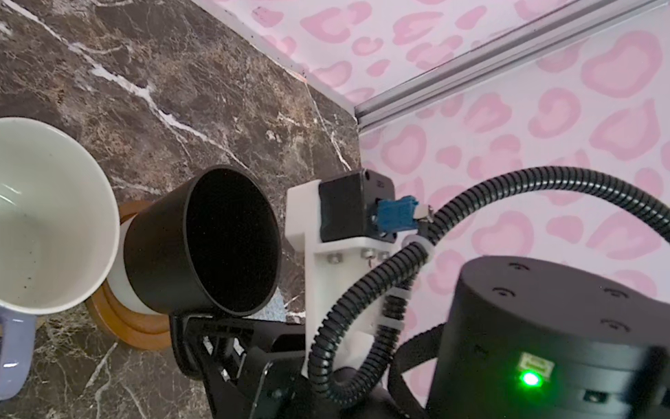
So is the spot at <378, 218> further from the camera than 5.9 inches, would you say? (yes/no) yes
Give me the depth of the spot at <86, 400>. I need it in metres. 0.275
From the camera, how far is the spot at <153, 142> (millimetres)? 383
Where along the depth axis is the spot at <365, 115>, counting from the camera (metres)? 0.782
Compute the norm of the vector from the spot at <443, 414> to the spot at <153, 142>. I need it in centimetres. 32.0
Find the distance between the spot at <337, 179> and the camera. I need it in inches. 8.9
